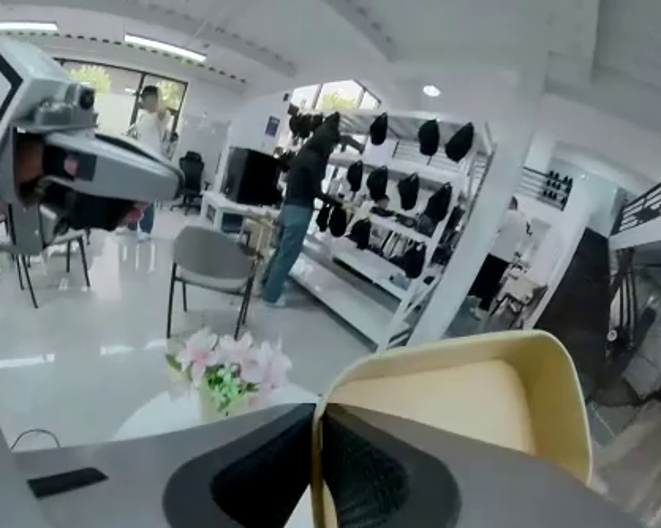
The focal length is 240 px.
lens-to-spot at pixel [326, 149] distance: 6 feet
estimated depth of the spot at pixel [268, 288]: 7 feet
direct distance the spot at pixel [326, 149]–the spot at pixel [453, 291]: 5 feet
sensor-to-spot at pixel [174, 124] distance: 14 feet
